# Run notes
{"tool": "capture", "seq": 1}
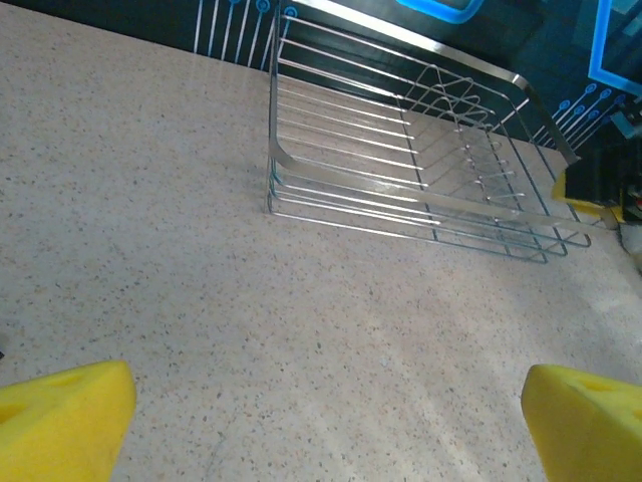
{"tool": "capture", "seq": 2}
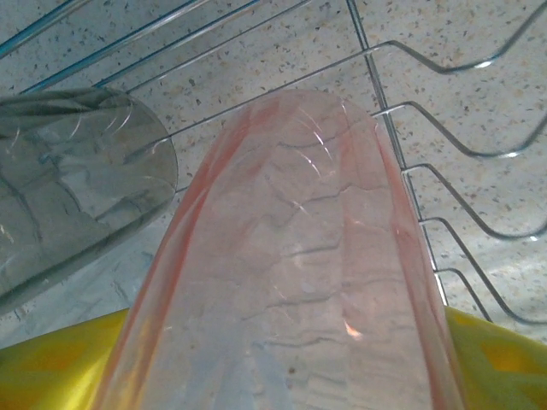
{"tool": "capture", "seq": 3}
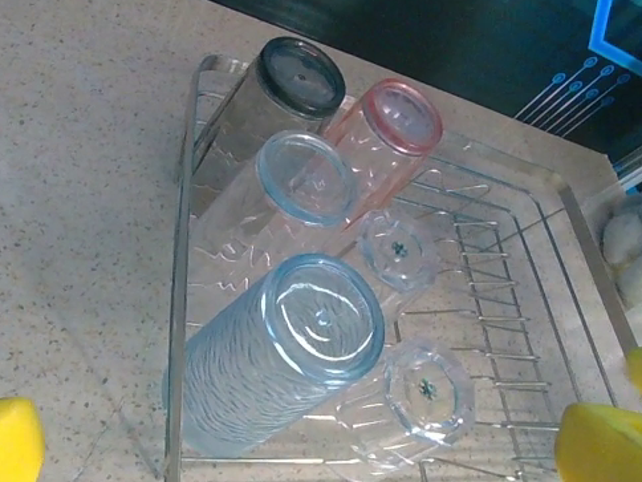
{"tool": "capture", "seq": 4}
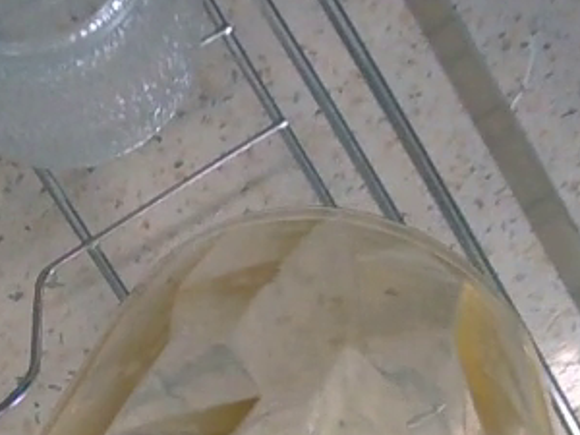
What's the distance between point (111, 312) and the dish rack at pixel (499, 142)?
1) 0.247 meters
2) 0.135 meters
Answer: 2
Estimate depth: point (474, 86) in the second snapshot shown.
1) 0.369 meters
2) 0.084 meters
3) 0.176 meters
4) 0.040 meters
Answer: 3
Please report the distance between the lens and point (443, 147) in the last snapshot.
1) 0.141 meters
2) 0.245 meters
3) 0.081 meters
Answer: 2
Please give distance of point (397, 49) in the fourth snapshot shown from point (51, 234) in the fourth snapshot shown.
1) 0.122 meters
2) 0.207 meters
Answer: 1
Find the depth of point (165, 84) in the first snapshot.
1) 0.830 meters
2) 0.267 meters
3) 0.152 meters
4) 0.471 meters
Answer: 4
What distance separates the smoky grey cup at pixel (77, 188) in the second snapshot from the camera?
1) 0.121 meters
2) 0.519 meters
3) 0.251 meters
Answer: 1
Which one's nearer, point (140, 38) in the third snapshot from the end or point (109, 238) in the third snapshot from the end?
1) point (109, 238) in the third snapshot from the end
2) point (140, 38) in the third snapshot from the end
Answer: 1
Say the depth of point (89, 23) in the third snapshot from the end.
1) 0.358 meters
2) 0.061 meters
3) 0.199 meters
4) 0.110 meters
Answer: 3
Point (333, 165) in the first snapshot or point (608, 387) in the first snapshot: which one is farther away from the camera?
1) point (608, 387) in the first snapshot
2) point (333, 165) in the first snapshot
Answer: 2
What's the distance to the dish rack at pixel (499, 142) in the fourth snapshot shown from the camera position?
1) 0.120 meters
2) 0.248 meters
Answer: 2
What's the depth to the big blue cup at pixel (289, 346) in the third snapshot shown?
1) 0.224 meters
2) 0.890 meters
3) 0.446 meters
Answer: 1
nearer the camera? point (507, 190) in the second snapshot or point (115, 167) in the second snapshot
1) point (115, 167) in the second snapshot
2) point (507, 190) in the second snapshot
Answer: 1
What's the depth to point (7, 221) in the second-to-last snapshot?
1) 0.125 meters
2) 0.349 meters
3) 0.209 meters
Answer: 2
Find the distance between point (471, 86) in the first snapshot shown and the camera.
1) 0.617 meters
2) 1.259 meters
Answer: 1
